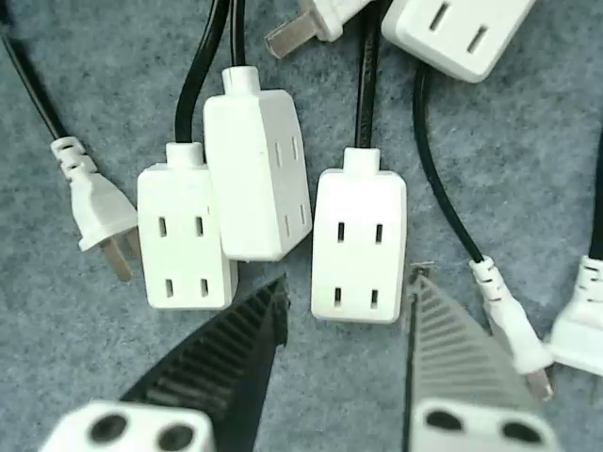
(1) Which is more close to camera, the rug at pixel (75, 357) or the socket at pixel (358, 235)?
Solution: The nearer one is the socket.
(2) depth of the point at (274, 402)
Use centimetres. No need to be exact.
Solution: Looks like 18 centimetres.
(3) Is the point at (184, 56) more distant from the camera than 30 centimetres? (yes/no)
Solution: No
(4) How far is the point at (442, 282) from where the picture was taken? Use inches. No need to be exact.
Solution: 6 inches from the camera.
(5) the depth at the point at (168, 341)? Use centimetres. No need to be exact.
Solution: Looks like 18 centimetres.
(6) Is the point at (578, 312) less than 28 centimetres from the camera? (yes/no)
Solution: Yes
